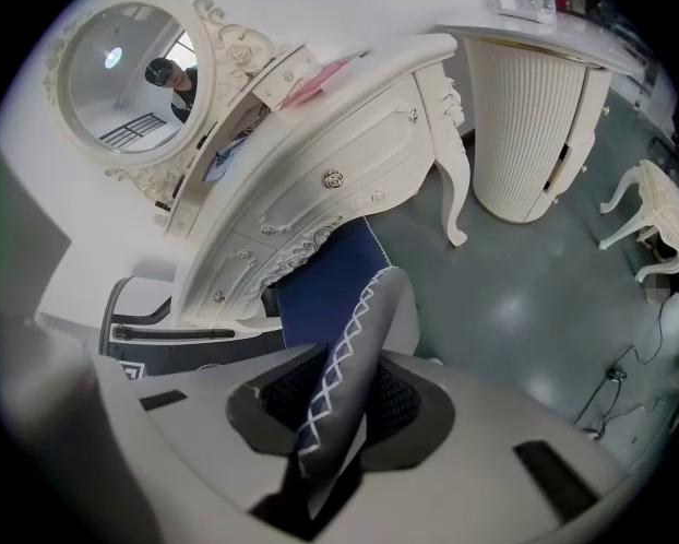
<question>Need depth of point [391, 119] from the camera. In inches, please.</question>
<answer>7.1 inches</answer>
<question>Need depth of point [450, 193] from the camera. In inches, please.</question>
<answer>15.8 inches</answer>
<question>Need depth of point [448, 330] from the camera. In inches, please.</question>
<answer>25.7 inches</answer>
